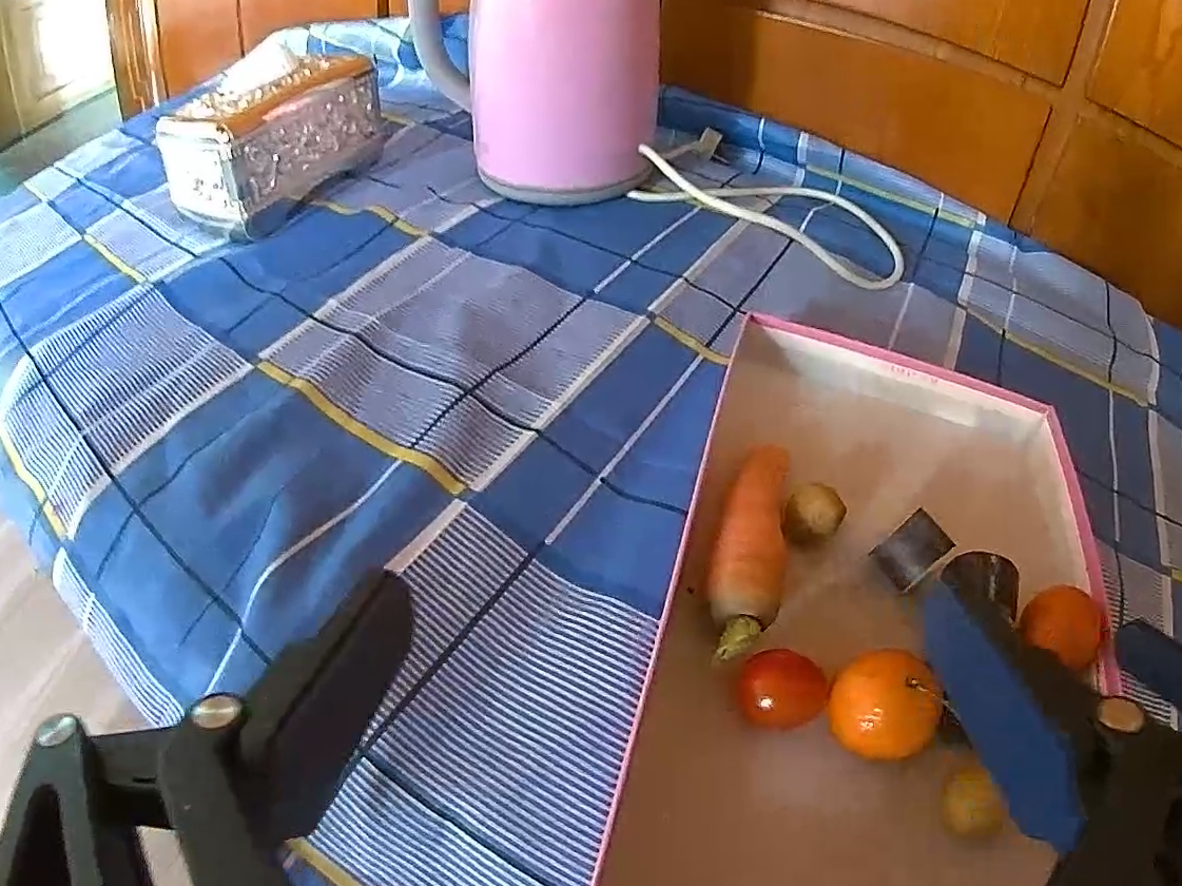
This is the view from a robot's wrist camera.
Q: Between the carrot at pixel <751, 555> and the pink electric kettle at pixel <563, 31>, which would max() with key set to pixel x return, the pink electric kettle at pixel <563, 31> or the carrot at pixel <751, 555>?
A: the carrot
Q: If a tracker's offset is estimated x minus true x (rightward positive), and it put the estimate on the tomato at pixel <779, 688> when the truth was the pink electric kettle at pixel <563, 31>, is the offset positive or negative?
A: positive
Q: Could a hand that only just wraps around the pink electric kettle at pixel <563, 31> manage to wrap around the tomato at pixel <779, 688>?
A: yes
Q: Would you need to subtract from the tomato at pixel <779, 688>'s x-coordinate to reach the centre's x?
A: yes
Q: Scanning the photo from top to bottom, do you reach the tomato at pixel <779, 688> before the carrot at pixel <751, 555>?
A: no
